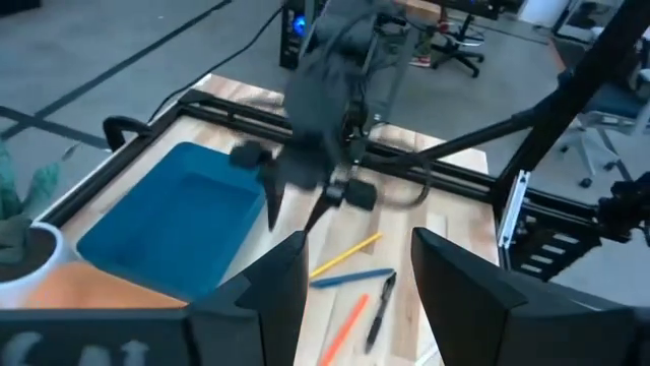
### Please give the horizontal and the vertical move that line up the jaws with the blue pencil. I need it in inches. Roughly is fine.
left: 1, then down: 10

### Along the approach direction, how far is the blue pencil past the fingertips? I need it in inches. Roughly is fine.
13

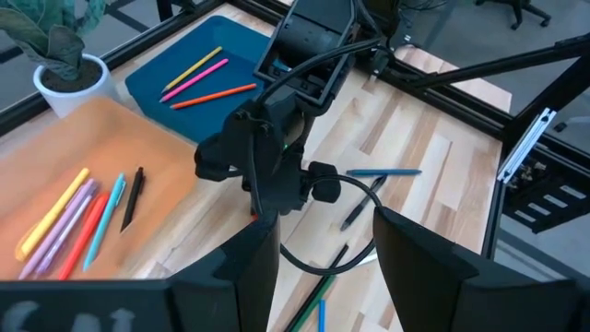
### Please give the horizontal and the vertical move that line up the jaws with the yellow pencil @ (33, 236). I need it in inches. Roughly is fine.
left: 13, then down: 6

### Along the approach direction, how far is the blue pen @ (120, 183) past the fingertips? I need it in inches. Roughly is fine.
12

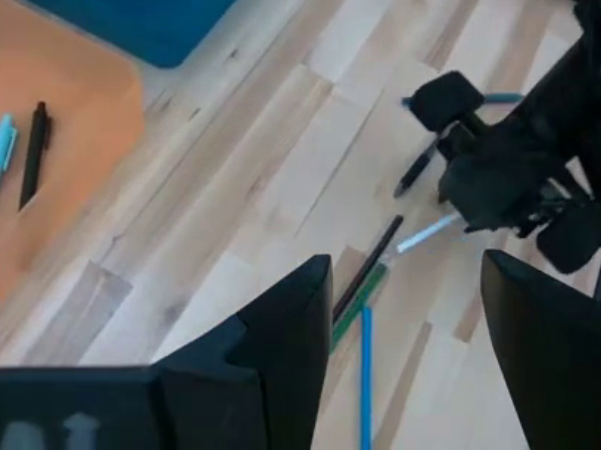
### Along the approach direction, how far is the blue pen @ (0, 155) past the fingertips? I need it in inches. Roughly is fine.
11

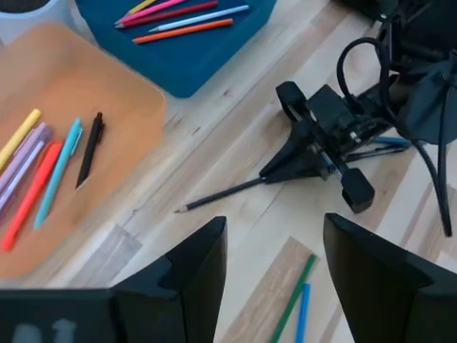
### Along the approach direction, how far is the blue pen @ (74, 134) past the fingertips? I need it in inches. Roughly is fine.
11

